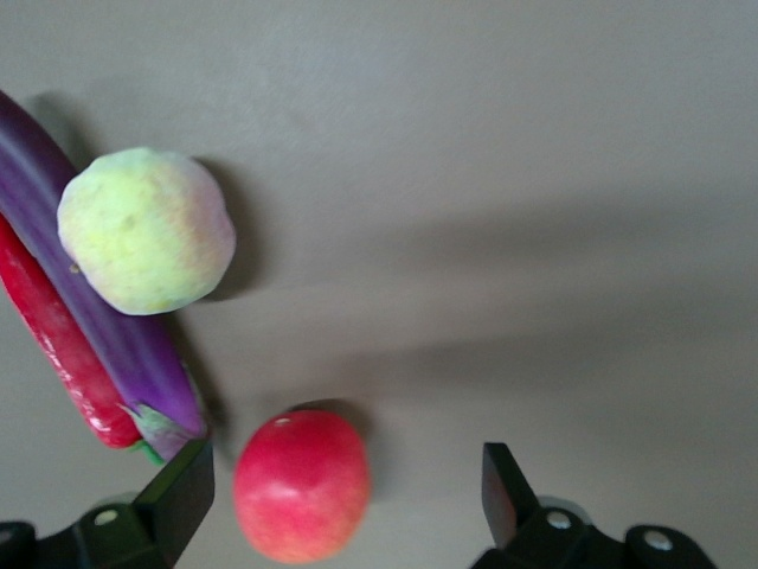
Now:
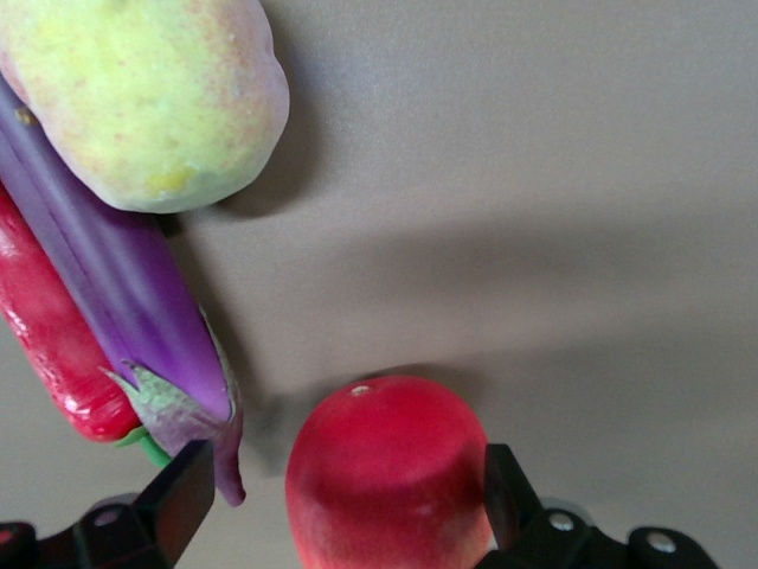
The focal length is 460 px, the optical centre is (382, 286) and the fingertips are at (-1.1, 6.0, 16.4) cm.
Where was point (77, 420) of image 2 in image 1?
[101, 434]
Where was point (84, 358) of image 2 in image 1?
[106, 395]
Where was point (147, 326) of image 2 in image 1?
[146, 378]
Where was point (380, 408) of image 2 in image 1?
[289, 436]
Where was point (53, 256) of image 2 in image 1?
[87, 334]
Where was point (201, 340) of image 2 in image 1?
[182, 385]
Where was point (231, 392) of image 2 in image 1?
[202, 417]
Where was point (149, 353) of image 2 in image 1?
[148, 396]
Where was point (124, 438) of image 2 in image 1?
[132, 446]
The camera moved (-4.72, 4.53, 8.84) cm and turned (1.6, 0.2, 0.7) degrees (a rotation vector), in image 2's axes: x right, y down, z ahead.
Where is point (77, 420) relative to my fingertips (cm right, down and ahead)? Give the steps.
In image 1: (101, 434)
Lens distortion: small, but the point shifts too little to triangulate reliably
Depth ~ 17.6 cm
Right of the camera = (x - centre x) * depth / focal length = (77 - 382) * 17.6 / 460 = -11.7 cm
Down from the camera = (y - centre y) * depth / focal length = (420 - 286) * 17.6 / 460 = 5.1 cm
From the fingertips = (right, down, depth) - fingertips = (-11.7, 5.1, 17.6) - (-1.1, 6.0, 16.4) = (-10.6, -0.9, 1.2) cm
Between the fingers? no
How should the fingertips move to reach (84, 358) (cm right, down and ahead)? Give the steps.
In image 1: (106, 395)
Lens distortion: small
Corrected for the turn = (106, 395) rotated by (-1.6, -0.2, -0.7) degrees = (103, 412)
Shift in y = 412 - 358 = 54 px
Pixels from centre = 412 - 286 = 126 px
Depth = (focal length * move down - pixels from centre * move ahead) / shift = (460 * 4.53 - 126 * 8.84) / 54 = (2083.8 - 1113.84) / 54 = 969.96 / 54 = 18.0 cm
Right of the camera ~ -11.8 cm
Down from the camera ~ 2.9 cm
From the fingertips = (right, down, depth) - fingertips = (-11.8, 2.9, 18.0) - (-1.1, 6.0, 16.4) = (-10.7, -3.1, 1.6) cm
Between the fingers? no
